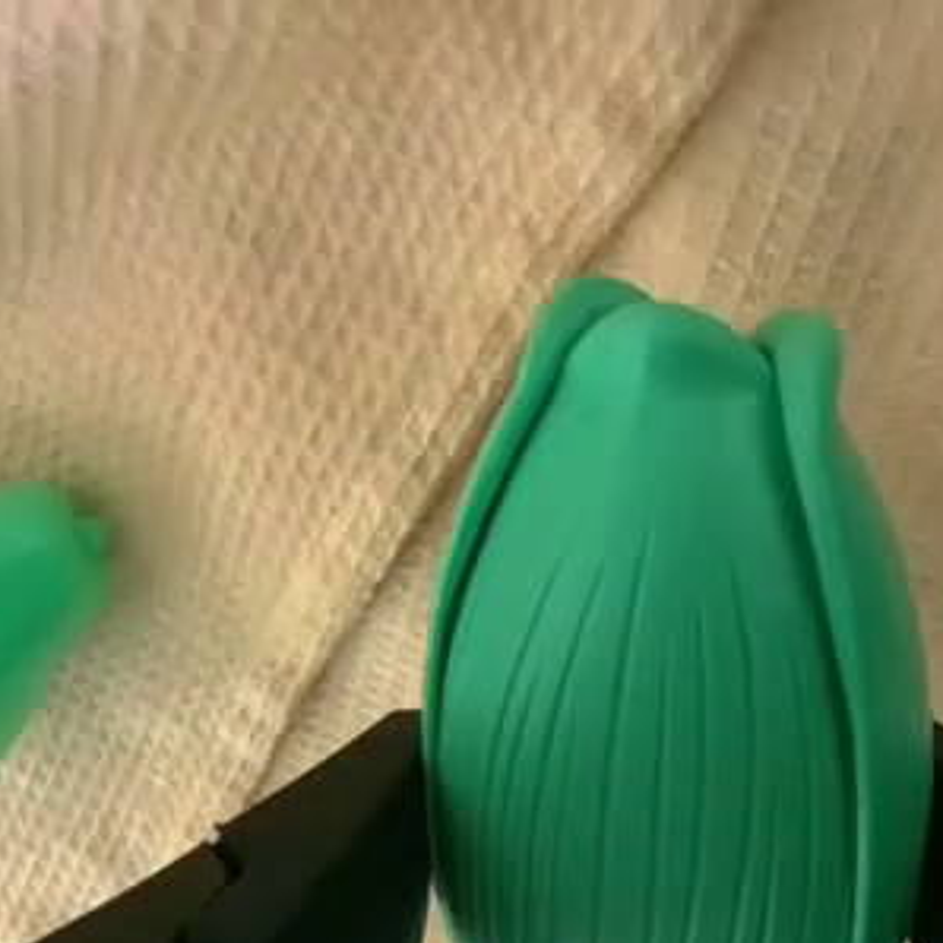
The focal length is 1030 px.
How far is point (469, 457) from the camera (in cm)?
13.2
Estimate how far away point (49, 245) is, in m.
0.127
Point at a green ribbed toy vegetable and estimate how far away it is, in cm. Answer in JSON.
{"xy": [685, 726], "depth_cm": 7.7}
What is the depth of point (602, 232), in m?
0.114
